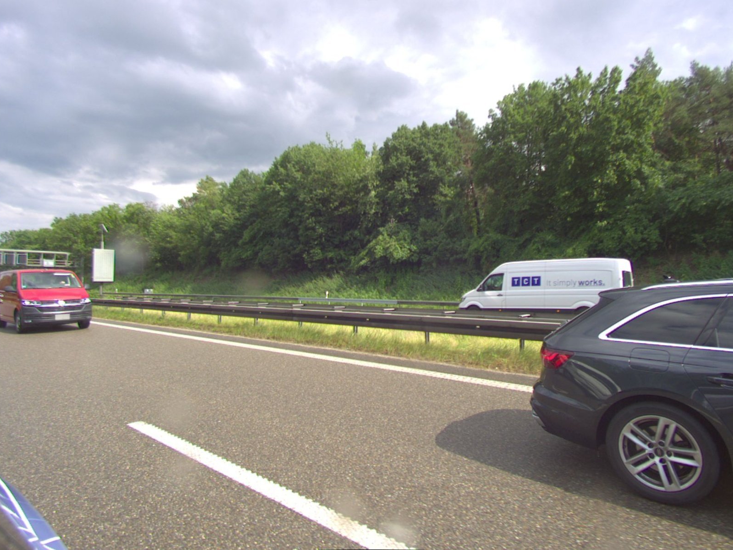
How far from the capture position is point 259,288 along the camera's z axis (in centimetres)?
5774

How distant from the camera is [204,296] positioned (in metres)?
61.9

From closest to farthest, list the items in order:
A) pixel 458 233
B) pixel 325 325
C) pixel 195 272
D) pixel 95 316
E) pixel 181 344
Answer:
pixel 325 325 → pixel 181 344 → pixel 95 316 → pixel 458 233 → pixel 195 272

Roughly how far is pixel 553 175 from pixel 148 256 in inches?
2675

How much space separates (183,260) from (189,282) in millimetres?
5383

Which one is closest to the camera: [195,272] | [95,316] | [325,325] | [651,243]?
[325,325]

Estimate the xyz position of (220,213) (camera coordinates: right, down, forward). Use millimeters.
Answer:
(-24677, -10148, 77916)

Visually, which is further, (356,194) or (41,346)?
(356,194)

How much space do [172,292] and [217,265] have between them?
959 centimetres

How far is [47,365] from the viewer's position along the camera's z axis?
8790 millimetres

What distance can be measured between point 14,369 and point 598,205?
33793 millimetres

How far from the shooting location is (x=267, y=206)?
57550 millimetres

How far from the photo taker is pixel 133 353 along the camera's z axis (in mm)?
10237

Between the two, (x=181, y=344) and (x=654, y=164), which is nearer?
(x=181, y=344)

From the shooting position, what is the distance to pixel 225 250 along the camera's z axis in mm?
64522

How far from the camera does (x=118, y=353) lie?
1025 cm

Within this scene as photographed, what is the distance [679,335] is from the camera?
9.24ft

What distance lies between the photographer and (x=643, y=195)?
3198 centimetres

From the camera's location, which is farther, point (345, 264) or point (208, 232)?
point (208, 232)

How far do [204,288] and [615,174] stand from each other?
51867 millimetres

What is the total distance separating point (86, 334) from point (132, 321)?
136 inches

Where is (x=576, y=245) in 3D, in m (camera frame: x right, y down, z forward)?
(15.53, -2.10, 33.56)

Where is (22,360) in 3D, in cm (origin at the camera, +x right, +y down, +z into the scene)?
(-707, 171, 956)
